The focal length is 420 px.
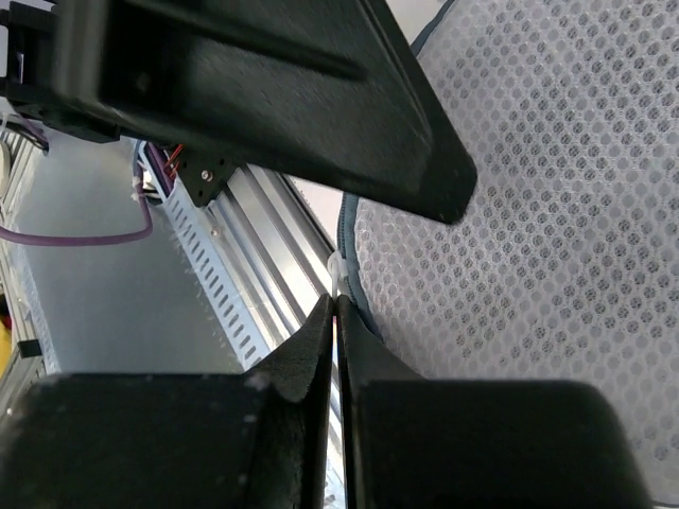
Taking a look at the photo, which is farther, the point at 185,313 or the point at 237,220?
the point at 185,313

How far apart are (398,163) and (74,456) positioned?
7.3 cm

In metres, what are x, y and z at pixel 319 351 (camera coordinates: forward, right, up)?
(0.093, -0.005, -0.022)

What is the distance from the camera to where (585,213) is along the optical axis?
0.688 feet

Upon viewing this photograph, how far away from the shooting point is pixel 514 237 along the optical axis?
22.9 cm

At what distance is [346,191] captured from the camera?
91mm

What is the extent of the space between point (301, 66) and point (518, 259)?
181 mm

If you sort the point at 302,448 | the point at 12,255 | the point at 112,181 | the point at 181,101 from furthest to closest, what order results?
the point at 12,255, the point at 112,181, the point at 181,101, the point at 302,448

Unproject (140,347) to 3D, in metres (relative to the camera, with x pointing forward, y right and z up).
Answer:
(0.460, -0.223, -0.104)

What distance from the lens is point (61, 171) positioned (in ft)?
1.96

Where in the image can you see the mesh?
(530, 244)

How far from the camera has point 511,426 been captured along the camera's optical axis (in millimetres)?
31

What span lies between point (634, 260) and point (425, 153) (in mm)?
169

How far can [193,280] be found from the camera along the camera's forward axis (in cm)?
40.7

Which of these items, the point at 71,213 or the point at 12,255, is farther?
the point at 12,255

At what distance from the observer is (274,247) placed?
34.4 cm

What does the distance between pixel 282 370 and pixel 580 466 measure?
0.197 ft

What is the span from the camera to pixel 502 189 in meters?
0.23
